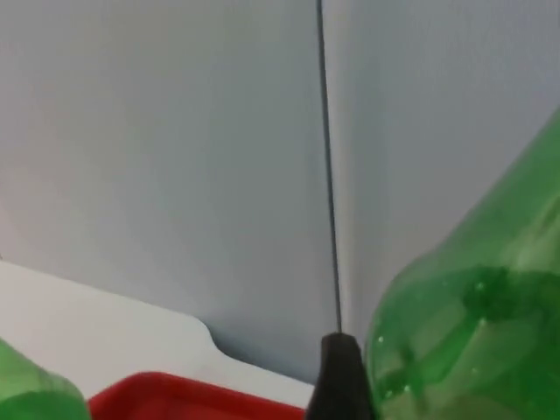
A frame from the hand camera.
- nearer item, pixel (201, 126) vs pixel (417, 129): pixel (417, 129)
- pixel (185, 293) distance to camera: 46.5 centimeters
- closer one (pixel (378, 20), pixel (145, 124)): pixel (378, 20)
